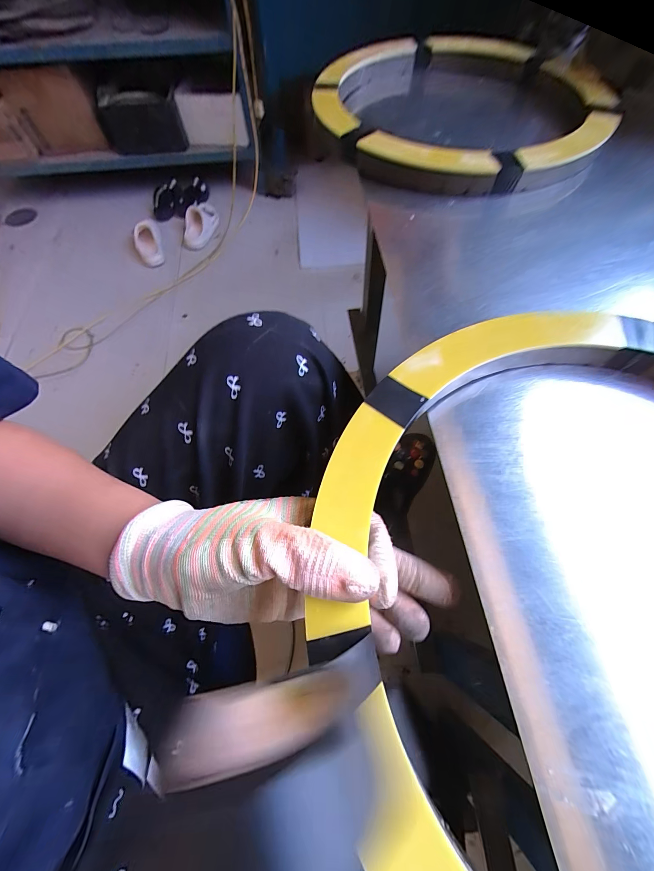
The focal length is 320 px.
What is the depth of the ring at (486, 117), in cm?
39.0
